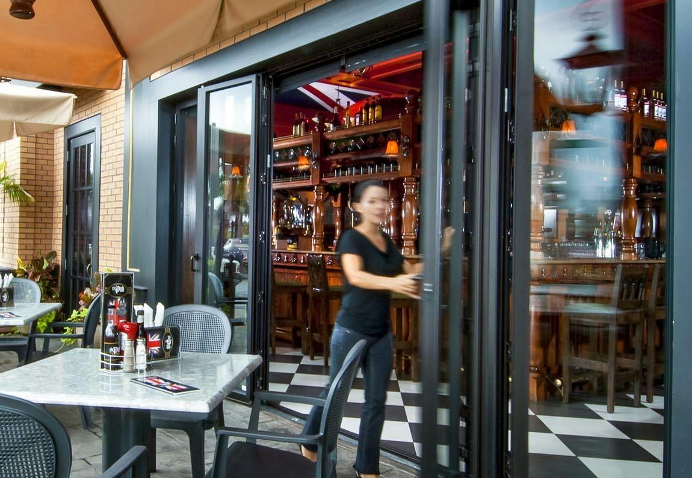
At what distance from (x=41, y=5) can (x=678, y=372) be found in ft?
12.7

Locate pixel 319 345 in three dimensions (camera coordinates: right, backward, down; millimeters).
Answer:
(-332, -7559, 1305)

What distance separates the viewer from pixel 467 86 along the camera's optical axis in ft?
9.47

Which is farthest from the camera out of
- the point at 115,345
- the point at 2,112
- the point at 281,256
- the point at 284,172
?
the point at 284,172

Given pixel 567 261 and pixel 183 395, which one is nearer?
pixel 183 395

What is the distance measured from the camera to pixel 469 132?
9.36ft

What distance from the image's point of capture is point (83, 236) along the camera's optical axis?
26.2 feet

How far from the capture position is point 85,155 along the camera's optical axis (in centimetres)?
800

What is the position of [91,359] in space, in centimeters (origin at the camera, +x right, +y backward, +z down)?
(-120, -287, 57)

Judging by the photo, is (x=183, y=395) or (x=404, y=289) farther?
(x=404, y=289)

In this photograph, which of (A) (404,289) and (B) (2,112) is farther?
(B) (2,112)

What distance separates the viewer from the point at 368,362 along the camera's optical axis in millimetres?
3316

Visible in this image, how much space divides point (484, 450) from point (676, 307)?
97cm

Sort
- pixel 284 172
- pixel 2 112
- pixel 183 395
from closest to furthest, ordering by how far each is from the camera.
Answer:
pixel 183 395 → pixel 2 112 → pixel 284 172

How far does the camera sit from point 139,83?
635 cm

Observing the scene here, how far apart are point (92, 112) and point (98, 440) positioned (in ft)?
16.0

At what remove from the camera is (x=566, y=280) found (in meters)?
3.32

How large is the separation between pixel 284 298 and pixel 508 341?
5326 mm

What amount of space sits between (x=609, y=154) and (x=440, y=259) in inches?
56.7

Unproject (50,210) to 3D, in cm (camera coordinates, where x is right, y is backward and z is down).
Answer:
(-431, -891, -41)

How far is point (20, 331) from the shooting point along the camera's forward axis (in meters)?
7.04

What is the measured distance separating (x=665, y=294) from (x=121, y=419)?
2330 millimetres

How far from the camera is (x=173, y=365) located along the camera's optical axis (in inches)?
109
